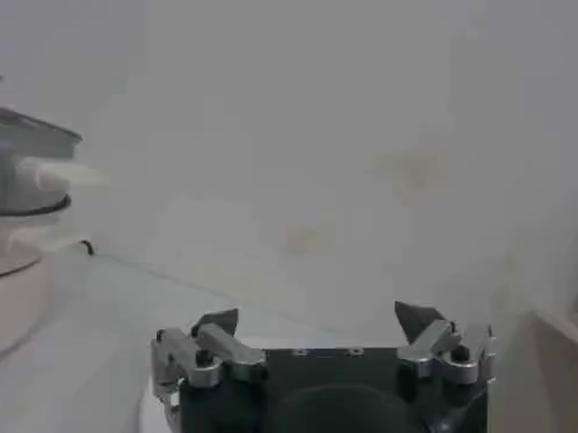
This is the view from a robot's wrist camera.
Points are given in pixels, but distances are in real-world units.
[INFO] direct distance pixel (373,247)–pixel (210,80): 0.38 m
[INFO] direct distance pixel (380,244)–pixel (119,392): 0.43 m
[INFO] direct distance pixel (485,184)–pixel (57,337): 0.63 m
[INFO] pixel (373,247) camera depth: 0.64 m
